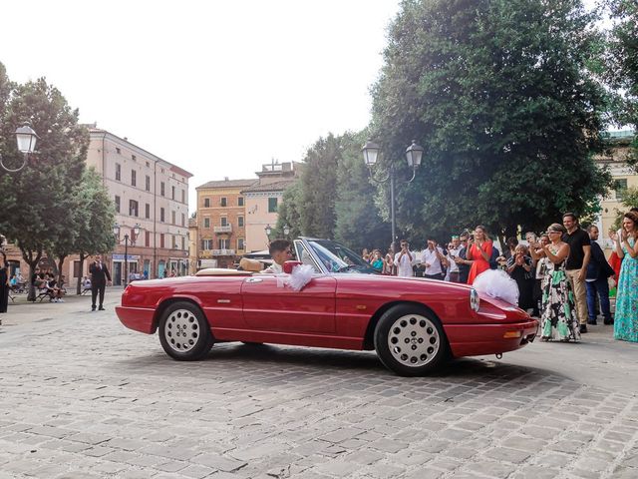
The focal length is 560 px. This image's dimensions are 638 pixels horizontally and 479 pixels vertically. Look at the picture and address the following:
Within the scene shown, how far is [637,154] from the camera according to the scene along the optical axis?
59.5 ft

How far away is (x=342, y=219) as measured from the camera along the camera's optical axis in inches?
1502

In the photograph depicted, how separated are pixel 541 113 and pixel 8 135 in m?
21.3

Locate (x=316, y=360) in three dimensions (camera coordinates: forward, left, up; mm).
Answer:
(6684, 29, -1433)

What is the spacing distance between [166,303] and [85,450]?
345 centimetres

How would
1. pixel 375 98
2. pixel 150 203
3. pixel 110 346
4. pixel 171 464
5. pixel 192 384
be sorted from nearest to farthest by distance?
pixel 171 464, pixel 192 384, pixel 110 346, pixel 375 98, pixel 150 203

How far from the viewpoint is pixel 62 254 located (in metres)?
29.5

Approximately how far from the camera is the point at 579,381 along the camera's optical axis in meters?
5.49

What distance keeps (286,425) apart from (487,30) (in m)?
18.1

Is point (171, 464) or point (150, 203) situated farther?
point (150, 203)

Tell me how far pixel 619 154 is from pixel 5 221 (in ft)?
147

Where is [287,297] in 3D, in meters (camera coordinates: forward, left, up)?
(6.02, 0.33, -0.62)

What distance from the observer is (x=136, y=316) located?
6875mm

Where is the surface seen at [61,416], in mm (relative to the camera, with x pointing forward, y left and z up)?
(4168, 1901, -1306)

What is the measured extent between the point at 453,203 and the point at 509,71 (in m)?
4.71

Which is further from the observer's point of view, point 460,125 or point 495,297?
point 460,125

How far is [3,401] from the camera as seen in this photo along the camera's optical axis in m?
4.70

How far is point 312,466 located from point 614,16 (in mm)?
17629

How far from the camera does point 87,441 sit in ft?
11.7

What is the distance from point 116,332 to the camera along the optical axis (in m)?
10.7

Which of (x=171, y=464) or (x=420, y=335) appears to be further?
(x=420, y=335)

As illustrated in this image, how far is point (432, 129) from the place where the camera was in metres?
19.8

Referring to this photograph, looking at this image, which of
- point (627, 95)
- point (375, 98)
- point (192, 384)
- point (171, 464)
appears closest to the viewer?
point (171, 464)
